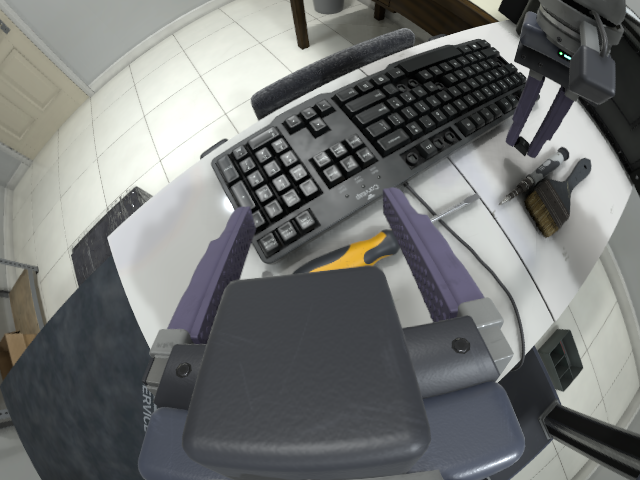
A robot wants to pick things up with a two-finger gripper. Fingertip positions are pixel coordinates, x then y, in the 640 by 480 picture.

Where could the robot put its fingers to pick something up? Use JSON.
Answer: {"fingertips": [[536, 156], [573, 209]]}

